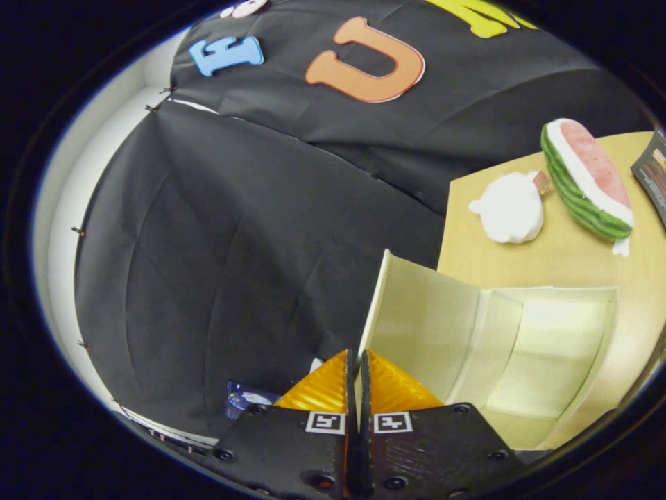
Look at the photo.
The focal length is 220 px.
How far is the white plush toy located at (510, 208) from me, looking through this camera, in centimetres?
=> 33
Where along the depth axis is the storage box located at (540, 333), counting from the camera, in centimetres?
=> 22
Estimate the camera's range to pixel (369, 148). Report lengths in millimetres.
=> 772
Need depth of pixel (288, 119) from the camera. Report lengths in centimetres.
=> 75
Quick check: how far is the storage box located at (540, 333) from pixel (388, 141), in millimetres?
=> 798
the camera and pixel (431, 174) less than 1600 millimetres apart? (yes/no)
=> Yes
